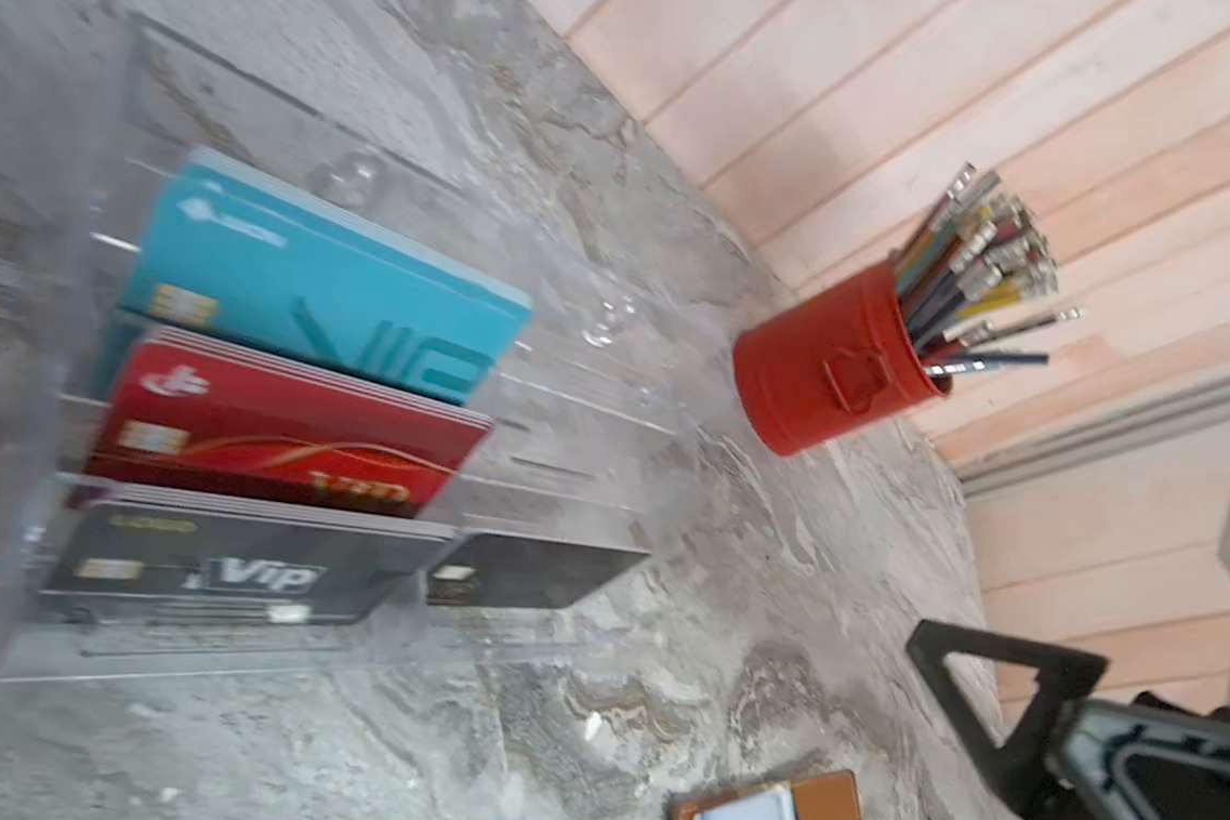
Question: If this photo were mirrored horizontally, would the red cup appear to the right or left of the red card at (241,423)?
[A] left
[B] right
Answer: [A]

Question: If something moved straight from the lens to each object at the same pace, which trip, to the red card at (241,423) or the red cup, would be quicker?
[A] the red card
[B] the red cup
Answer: [A]

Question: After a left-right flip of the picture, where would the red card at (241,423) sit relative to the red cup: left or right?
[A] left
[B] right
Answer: [B]

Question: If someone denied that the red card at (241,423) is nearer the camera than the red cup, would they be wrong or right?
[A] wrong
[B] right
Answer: [A]

